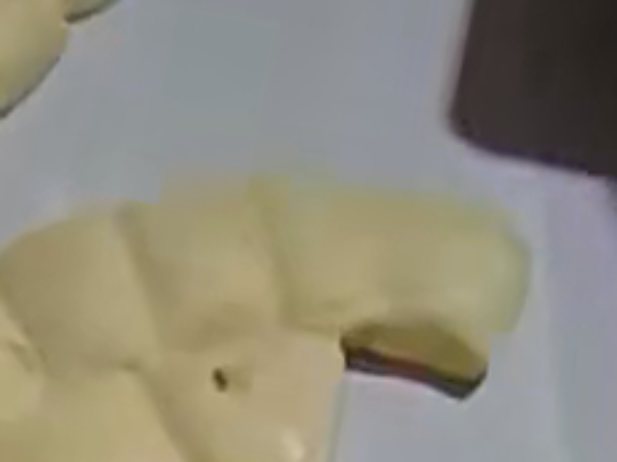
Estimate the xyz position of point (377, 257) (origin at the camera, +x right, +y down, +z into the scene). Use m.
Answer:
(0.017, 0.007, 0.444)

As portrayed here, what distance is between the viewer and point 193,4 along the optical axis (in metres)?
1.076

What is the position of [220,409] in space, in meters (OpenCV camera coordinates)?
(-0.020, 0.040, 0.411)

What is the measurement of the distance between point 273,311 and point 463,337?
4.6 centimetres

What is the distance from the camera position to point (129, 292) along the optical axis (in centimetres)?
43.4

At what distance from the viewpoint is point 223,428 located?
408 mm

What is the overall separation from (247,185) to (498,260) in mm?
73

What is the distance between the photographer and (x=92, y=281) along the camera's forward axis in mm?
434

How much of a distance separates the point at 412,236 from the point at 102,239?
76mm

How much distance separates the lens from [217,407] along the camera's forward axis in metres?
0.412

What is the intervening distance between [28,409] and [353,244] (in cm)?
9.4

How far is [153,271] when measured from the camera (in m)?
0.439

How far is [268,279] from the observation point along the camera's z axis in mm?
442

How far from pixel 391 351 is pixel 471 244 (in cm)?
3.3

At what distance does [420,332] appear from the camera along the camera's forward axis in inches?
17.23

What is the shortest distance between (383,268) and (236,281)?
1.41 inches

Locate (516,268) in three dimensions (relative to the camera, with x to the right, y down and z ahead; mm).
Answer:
(50, 9, 434)

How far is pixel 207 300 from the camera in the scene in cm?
43.6
